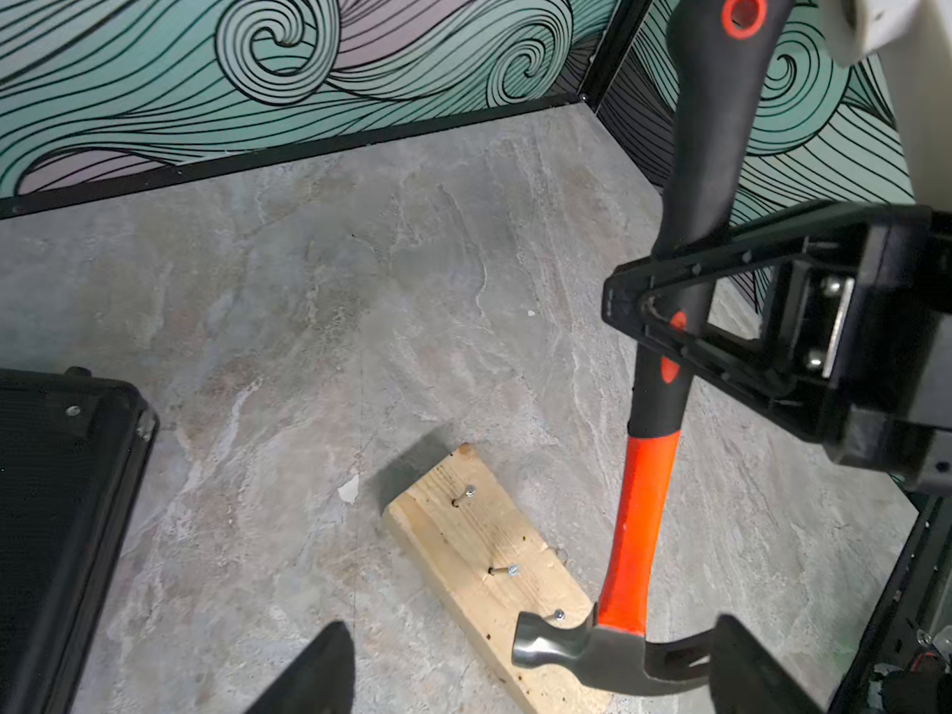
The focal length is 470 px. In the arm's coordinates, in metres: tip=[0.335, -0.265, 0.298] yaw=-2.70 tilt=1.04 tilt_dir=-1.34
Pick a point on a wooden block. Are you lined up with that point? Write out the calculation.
Wooden block: at (473, 537)
Where the gripper would land if it went straight down: (392, 655)
Error right in the picture ≈ 0.043 m
Error up in the picture ≈ 0.070 m
Picture right, in the arm's axes = (cos(yaw), sin(yaw)) = (cos(-2.70), sin(-2.70)) = (-0.904, -0.427)
Picture up, in the arm's axes = (-sin(yaw), cos(yaw)) = (0.427, -0.904)
Move = error right * picture right + error up * picture up = 0.043 * (-0.904, -0.427) + 0.070 * (0.427, -0.904) = (-0.009, -0.082) m
New position = tip + move = (0.335, -0.265) + (-0.009, -0.082) = (0.326, -0.347) m
Distance to move = sqrt((-0.009)^2 + (-0.082)^2) = 0.082 m
Lined up (within 0.02 m)? 0.082 >= 0.02, so no
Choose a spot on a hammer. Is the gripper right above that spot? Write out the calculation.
Hammer: at (724, 28)
Where the gripper would land if it went straight down: (392, 655)
Error right in the picture ≈ 0.043 m
Error up in the picture ≈ 0.150 m
Picture right, in the arm's axes = (cos(yaw), sin(yaw)) = (cos(-2.70), sin(-2.70)) = (-0.904, -0.427)
Picture up, in the arm's axes = (-sin(yaw), cos(yaw)) = (0.427, -0.904)
Move = error right * picture right + error up * picture up = 0.043 * (-0.904, -0.427) + 0.150 * (0.427, -0.904) = (0.025, -0.154) m
New position = tip + move = (0.335, -0.265) + (0.025, -0.154) = (0.360, -0.419) m
Distance to move = sqrt(0.025^2 + (-0.154)^2) = 0.156 m
Lined up (within 0.02 m)? 0.156 >= 0.02, so no
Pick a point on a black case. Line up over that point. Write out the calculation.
Black case: at (8, 455)
Where the gripper would land if it went straight down: (392, 655)
Error right in the picture ≈ -0.230 m
Error up in the picture ≈ 0.090 m
Picture right, in the arm's axes = (cos(yaw), sin(yaw)) = (cos(-2.70), sin(-2.70)) = (-0.904, -0.427)
Picture up, in the arm's axes = (-sin(yaw), cos(yaw)) = (0.427, -0.904)
Move = error right * picture right + error up * picture up = -0.230 * (-0.904, -0.427) + 0.090 * (0.427, -0.904) = (0.246, 0.017) m
New position = tip + move = (0.335, -0.265) + (0.246, 0.017) = (0.581, -0.248) m
Distance to move = sqrt(0.246^2 + 0.017^2) = 0.247 m
Already lined up (within 0.02 m)? 0.247 >= 0.02, so no
